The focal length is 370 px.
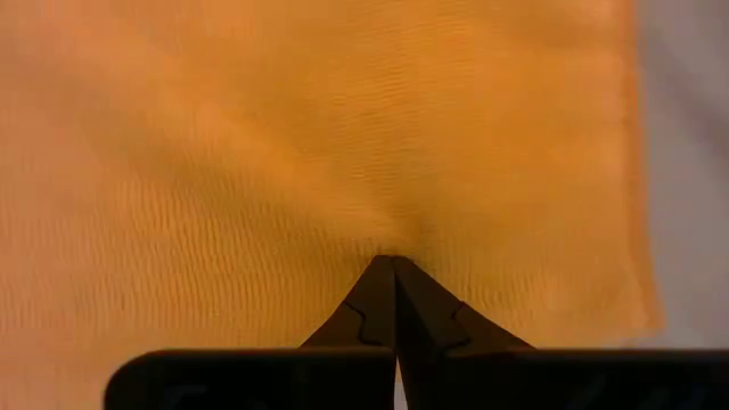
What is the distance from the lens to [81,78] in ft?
0.34

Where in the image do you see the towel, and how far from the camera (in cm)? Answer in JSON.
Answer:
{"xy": [320, 161], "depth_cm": 10.8}

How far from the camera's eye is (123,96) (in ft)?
0.34

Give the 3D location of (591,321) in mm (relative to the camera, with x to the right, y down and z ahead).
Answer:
(70, 35, 112)

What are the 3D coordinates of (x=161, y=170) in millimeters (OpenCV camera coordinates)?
(-58, -11, 106)

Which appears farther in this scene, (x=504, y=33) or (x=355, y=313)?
(x=504, y=33)

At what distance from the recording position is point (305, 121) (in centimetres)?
10.7

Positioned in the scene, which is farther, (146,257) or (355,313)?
(146,257)

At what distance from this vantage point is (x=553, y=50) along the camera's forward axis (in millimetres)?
106

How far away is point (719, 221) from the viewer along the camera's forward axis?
0.11 m

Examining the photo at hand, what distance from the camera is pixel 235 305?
11.0 centimetres

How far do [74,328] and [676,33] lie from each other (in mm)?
199

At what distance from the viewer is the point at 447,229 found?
0.11 meters

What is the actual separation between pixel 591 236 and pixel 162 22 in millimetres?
139

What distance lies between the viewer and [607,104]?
10.7 cm

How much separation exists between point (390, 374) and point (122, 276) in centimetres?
10.4

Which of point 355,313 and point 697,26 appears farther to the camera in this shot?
point 697,26

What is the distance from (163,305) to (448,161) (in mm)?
95
